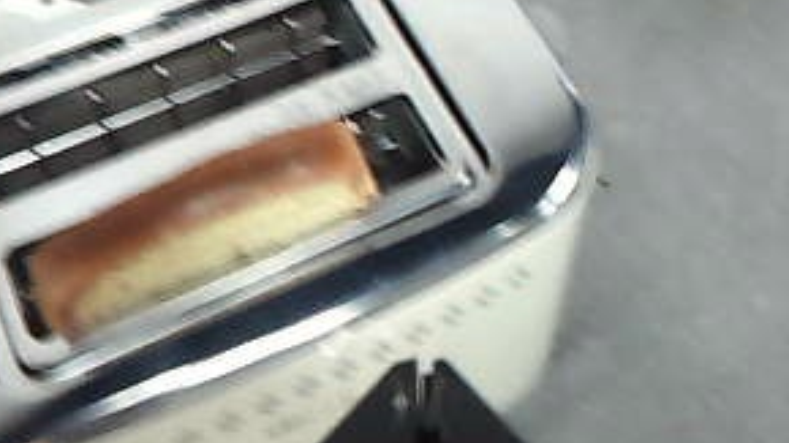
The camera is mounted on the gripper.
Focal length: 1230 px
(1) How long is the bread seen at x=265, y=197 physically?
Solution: 10.8 cm.
